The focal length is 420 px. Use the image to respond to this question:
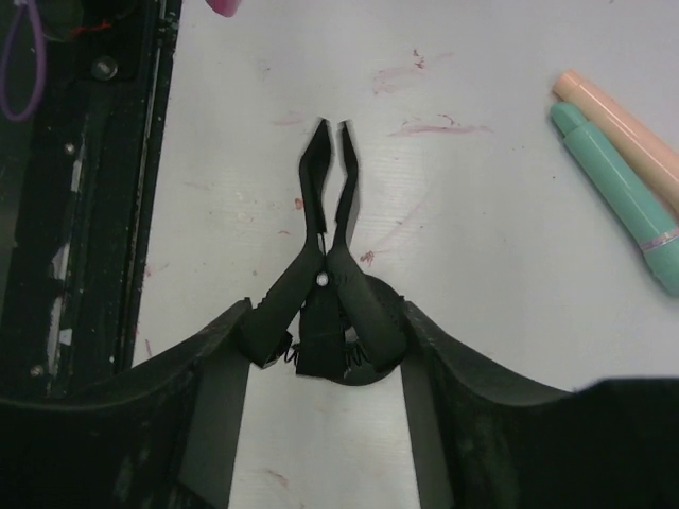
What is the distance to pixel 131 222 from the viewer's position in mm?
447

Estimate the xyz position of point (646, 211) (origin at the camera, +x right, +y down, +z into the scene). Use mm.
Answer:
(294, -44, 397)

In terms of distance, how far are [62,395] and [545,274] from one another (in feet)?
1.66

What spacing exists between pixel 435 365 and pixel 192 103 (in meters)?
0.47

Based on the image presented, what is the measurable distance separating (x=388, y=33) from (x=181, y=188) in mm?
293

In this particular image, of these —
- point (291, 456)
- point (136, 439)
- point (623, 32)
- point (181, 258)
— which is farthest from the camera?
point (623, 32)

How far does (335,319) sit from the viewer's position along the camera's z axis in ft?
0.43

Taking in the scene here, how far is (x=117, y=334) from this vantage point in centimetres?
42.6

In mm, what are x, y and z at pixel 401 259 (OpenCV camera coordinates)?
(61, 2, 431)

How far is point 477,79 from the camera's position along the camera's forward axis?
463 millimetres

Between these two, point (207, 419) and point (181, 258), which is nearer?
point (207, 419)

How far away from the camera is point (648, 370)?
405 millimetres

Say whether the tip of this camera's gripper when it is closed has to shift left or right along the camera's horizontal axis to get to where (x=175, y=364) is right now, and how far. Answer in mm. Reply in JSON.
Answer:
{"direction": "left", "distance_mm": 30}

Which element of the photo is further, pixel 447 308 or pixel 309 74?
pixel 309 74

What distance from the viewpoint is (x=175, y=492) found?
0.256ft

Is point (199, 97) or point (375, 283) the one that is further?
point (199, 97)

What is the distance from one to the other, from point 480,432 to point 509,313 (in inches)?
15.28

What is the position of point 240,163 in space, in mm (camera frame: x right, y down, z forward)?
(-111, -101, 454)

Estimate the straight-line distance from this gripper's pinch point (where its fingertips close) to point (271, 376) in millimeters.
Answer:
290

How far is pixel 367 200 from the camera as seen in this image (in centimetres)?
44.2

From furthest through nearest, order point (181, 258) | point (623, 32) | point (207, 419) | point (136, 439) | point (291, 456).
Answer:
1. point (623, 32)
2. point (181, 258)
3. point (291, 456)
4. point (207, 419)
5. point (136, 439)

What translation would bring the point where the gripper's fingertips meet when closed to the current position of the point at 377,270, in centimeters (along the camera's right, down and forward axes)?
(4.2, -0.5, 28.0)

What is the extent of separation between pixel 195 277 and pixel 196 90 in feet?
0.70

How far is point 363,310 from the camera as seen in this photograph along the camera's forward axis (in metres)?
0.13

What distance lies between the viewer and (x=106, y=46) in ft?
1.55

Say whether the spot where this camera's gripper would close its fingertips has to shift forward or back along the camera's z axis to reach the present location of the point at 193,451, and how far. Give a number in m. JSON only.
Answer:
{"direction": "back", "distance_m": 0.062}

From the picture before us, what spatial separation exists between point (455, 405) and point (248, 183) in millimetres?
408
